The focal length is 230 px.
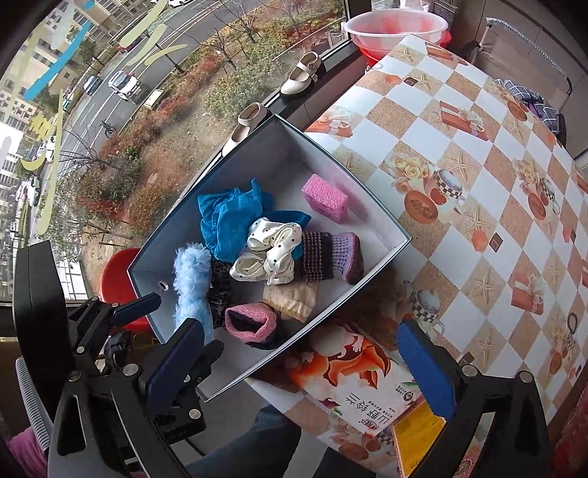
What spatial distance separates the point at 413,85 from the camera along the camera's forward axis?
30.8 cm

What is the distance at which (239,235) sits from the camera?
0.238 m

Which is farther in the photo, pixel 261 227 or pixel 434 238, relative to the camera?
pixel 434 238

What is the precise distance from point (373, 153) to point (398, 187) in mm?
62

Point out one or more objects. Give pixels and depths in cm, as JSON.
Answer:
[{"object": "checked cloth", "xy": [483, 166], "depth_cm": 26.2}, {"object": "orange printed carton", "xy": [356, 388], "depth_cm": 20.2}, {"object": "pink knit cuff", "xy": [252, 321], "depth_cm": 25.2}, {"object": "pink sponge", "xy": [326, 198], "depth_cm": 24.8}, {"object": "crumpled blue cloth", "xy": [224, 219], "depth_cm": 22.9}, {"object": "cream polka-dot scrunchie", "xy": [269, 253], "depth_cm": 21.5}]

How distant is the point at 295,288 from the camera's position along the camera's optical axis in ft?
0.862

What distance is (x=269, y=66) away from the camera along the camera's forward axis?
1.982 m

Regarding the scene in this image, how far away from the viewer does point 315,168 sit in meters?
0.300

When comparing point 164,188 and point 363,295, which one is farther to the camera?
point 164,188

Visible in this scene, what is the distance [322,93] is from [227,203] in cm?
88.8

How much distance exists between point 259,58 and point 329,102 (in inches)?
74.51

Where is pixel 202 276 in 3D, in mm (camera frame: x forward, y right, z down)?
(252, -107, 43)

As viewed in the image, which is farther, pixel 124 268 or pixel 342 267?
pixel 124 268

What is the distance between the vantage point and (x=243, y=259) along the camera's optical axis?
9.37 inches

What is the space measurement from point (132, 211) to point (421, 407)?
9.301 ft

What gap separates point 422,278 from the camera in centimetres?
26.5

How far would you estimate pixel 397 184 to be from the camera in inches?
11.59

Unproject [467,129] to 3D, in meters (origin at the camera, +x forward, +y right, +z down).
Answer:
(0.276, 0.286, -0.189)
